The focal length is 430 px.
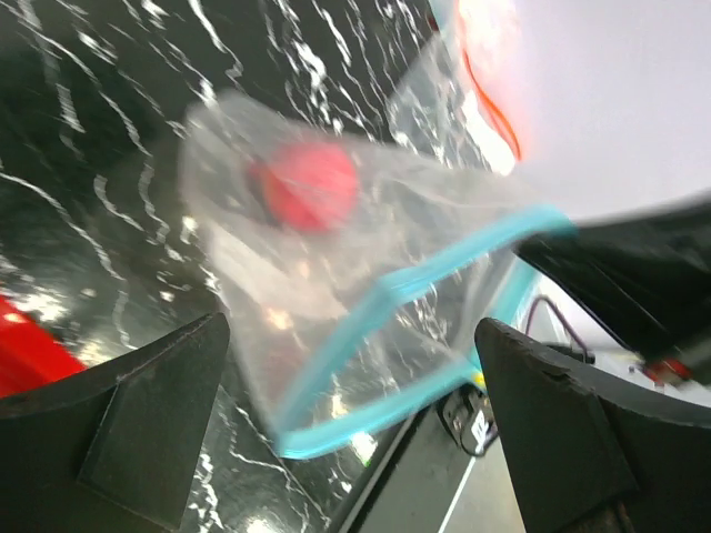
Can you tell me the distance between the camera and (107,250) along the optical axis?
0.277 metres

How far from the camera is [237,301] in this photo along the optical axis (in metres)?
0.341

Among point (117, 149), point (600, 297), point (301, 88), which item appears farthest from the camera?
point (301, 88)

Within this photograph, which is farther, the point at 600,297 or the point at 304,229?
the point at 304,229

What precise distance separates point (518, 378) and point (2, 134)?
294mm

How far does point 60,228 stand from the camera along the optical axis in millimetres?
259

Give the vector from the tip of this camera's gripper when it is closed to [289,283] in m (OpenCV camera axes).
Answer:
(-0.056, -0.008, 0.222)

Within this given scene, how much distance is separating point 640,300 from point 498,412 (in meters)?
0.123

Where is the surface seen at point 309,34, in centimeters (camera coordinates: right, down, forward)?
(-4.6, -22.6, 41.2)

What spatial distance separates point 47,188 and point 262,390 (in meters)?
0.206

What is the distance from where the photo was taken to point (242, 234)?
0.348 m

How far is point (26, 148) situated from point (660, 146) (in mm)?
702

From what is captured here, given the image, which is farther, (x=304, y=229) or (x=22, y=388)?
(x=304, y=229)

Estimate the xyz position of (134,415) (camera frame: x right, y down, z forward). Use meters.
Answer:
(-0.045, 0.030, 0.087)

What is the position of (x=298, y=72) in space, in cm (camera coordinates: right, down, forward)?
(-5.5, -18.4, 40.0)

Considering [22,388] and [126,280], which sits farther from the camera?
[126,280]

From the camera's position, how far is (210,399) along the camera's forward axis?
0.133 metres

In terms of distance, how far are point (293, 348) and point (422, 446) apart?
0.229 meters

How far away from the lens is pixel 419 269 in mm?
168

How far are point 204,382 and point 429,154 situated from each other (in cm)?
47.3

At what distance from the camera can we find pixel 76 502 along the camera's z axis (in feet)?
0.232

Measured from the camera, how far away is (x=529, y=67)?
2.015 ft

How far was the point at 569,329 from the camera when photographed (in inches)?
32.74

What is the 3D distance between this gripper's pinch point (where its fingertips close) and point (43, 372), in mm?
142

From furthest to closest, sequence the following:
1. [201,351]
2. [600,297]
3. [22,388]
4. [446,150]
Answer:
[446,150] → [600,297] → [22,388] → [201,351]

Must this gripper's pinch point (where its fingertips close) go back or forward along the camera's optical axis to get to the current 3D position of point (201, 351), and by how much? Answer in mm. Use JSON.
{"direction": "back", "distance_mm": 26}

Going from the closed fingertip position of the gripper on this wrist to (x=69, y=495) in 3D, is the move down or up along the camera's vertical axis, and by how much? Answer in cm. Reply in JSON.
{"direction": "down", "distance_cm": 1.7}
